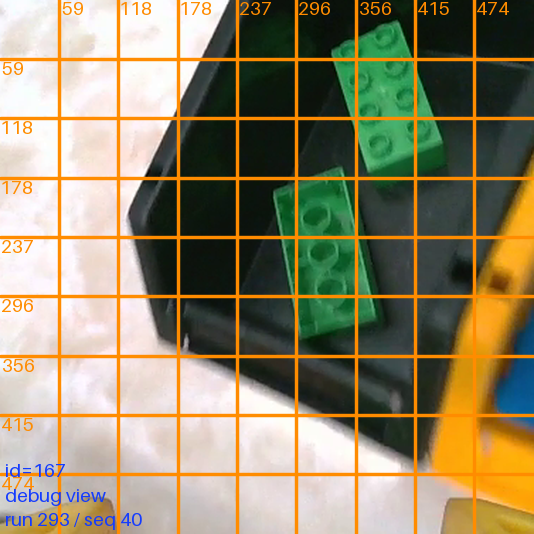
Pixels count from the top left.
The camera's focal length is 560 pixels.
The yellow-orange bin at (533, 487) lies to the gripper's right.
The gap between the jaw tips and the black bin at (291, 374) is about 11.1cm.
